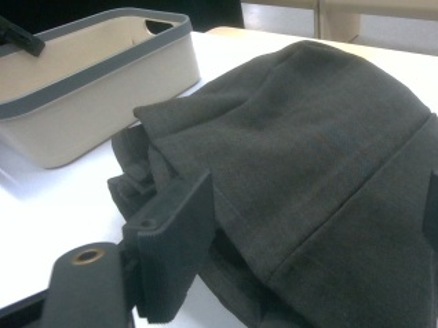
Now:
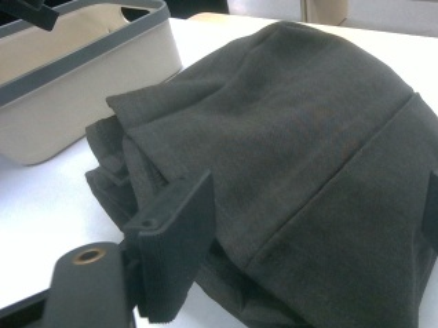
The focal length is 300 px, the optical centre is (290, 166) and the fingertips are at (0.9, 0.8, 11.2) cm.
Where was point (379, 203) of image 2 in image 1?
[399, 222]
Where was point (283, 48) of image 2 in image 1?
[305, 67]
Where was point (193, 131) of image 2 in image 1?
[217, 144]
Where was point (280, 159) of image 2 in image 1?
[302, 174]
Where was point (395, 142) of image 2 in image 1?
[415, 162]
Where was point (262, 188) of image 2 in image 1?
[284, 202]
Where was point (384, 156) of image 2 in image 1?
[404, 175]
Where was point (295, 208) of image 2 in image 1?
[316, 224]
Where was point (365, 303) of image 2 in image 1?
[384, 322]
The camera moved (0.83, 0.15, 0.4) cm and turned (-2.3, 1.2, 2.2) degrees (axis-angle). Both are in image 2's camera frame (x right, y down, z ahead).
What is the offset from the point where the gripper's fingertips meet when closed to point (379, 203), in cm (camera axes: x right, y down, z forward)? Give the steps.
In image 1: (399, 222)
Lens distortion: small
With the camera's turn undone = (399, 222) rotated by (2.3, -1.2, -2.2) degrees = (393, 205)
Shift in x = 393 − 379 = 14 px
Pixels from centre = 393 − 290 = 103 px
Depth = (focal length × move right − pixels from centre × move ahead) ÷ shift = (300 × 0.83 − 103 × 0.4) ÷ 14 = (249 − 41.2) ÷ 14 = 207.8 ÷ 14 = 14.8 cm
Right of the camera = (x − centre x) × depth ÷ focal length = (379 − 290) × 14.8 ÷ 300 = 4.4 cm
Down from the camera = (y − centre y) × depth ÷ focal length = (203 − 166) × 14.8 ÷ 300 = 1.8 cm
From the fingertips = (right, down, depth) − fingertips = (4.4, 1.8, 14.8) − (0.9, 0.8, 11.2) = (3.5, 1.0, 3.6) cm
Between the fingers? no
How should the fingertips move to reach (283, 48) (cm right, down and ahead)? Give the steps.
In image 1: (305, 67)
Lens distortion: small
With the camera's turn undone = (305, 67) rotated by (2.3, -1.2, -2.2) degrees = (295, 53)
Shift in x = 295 − 283 = 12 px
Pixels from centre = 295 − 290 = 5 px
Depth = (focal length × move right − pixels from centre × move ahead) ÷ shift = (300 × 0.83 − 5 × 0.4) ÷ 12 = (249 − 2) ÷ 12 = 247 ÷ 12 = 20.6 cm
Right of the camera = (x − centre x) × depth ÷ focal length = (283 − 290) × 20.6 ÷ 300 = -0.5 cm
Down from the camera = (y − centre y) × depth ÷ focal length = (48 − 166) × 20.6 ÷ 300 = -8.1 cm
From the fingertips = (right, down, depth) − fingertips = (-0.5, -8.1, 20.6) − (0.9, 0.8, 11.2) = (-1.4, -8.9, 9.4) cm
Between the fingers? no
